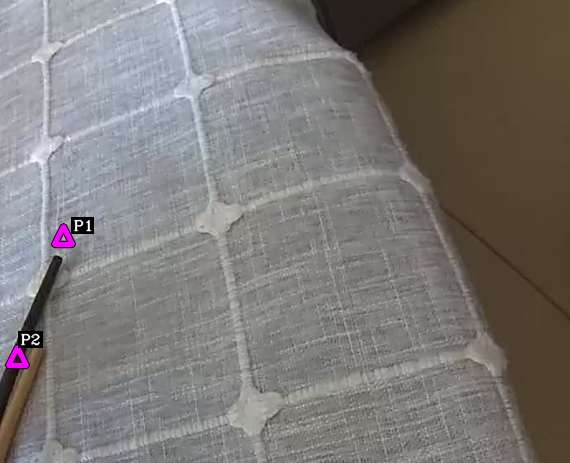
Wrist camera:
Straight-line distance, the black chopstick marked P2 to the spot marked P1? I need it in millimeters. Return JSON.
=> {"result_mm": 53}
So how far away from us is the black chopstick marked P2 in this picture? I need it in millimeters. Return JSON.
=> {"result_mm": 205}
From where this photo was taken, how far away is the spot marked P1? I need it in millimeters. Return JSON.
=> {"result_mm": 233}
